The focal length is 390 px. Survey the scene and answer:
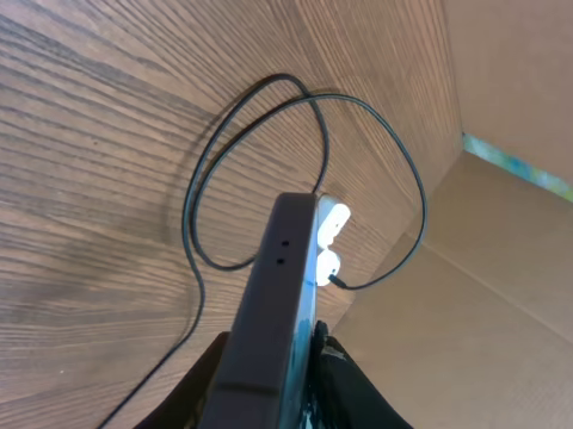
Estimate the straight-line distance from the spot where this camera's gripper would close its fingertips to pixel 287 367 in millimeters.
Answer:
29

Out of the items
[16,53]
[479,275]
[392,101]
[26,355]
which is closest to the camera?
[16,53]

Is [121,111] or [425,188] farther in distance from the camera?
[425,188]

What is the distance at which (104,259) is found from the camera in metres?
0.300

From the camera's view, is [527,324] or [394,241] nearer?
[527,324]

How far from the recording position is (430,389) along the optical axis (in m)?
0.742

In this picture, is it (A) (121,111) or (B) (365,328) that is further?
(B) (365,328)

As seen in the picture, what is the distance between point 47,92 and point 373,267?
0.703m

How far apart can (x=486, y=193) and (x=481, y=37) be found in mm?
394

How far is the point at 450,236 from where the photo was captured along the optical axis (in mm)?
795

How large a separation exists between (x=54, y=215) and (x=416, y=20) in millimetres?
407

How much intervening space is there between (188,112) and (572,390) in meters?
0.756

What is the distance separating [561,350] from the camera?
26.28 inches

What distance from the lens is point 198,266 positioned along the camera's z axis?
0.393 metres

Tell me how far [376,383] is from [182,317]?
20.83 inches

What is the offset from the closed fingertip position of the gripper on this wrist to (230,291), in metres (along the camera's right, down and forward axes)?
(-0.064, 0.058, 0.367)

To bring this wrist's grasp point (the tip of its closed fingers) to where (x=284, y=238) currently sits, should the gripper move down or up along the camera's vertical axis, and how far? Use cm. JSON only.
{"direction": "up", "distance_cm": 2.8}

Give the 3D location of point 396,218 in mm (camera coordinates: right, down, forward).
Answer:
(214, 8, 757)

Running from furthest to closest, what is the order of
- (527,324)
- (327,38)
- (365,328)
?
(365,328) → (527,324) → (327,38)

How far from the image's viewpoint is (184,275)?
383mm

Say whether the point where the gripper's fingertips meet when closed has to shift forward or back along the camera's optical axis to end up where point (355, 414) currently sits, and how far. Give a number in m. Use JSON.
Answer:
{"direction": "back", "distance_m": 0.036}

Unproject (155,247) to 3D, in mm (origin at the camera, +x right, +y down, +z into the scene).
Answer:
(-113, 28, 332)

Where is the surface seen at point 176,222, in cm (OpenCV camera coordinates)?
(-9.5, 0.7, 33.3)

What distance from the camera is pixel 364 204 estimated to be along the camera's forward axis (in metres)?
0.605

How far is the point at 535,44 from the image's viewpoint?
42.8cm

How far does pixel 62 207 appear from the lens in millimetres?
251

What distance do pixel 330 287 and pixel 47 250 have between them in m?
0.507
